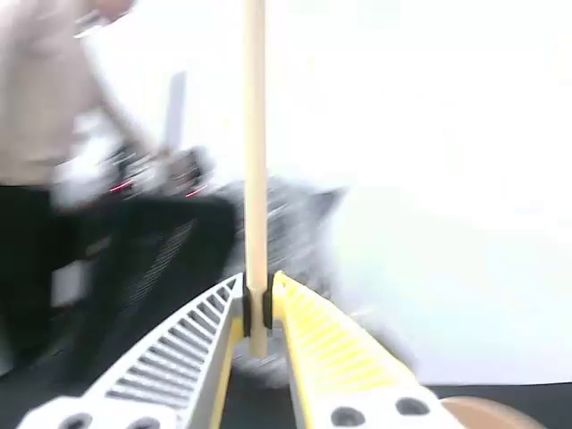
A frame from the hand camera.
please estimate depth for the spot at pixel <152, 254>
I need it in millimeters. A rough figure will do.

about 562 millimetres

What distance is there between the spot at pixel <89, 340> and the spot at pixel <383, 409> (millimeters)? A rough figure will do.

about 558 millimetres

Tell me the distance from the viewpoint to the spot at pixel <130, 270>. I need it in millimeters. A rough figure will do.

about 558 millimetres

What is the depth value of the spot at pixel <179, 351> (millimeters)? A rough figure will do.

about 92 millimetres

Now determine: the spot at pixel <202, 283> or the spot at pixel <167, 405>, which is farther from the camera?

the spot at pixel <202, 283>

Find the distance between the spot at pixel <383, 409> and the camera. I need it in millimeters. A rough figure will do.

about 72 millimetres

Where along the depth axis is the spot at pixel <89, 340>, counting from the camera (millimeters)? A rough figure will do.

about 542 millimetres

